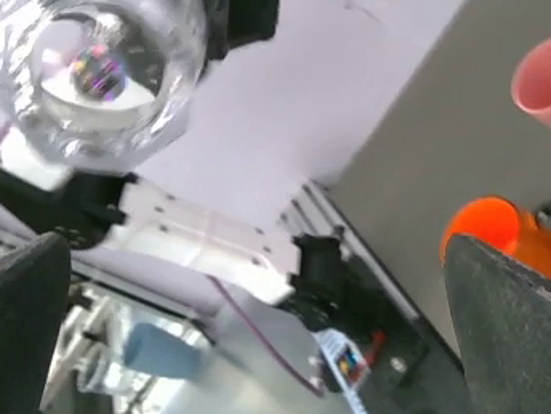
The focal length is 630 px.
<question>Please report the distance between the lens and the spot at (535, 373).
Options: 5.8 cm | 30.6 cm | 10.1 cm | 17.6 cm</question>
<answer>10.1 cm</answer>
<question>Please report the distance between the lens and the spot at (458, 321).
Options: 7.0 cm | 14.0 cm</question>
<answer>14.0 cm</answer>
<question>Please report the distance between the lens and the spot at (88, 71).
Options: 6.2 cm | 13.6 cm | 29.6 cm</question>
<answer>13.6 cm</answer>
